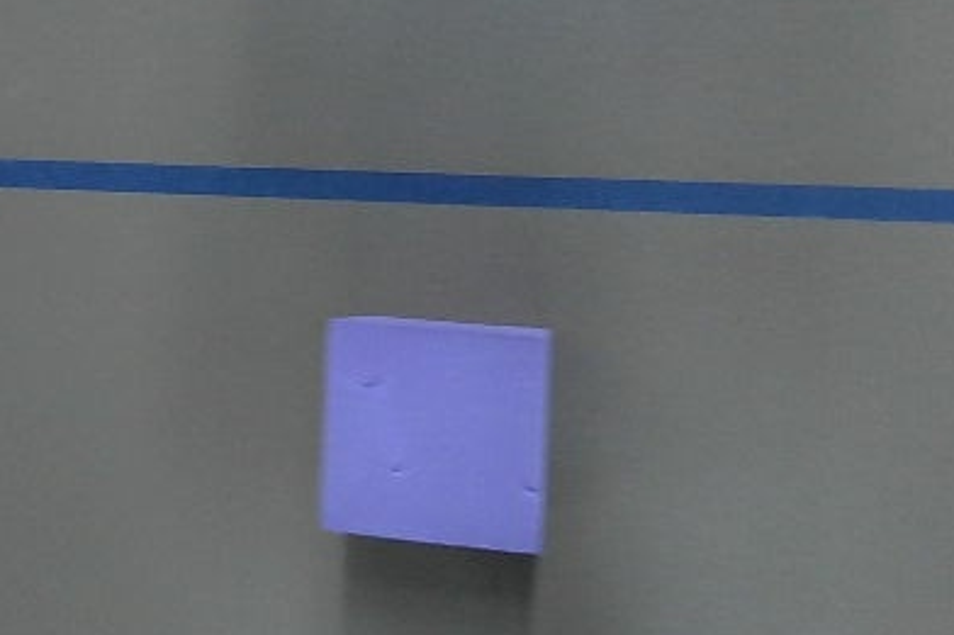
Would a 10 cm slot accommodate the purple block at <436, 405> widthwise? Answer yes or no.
Yes.
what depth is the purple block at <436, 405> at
Depth: 31.1 cm.
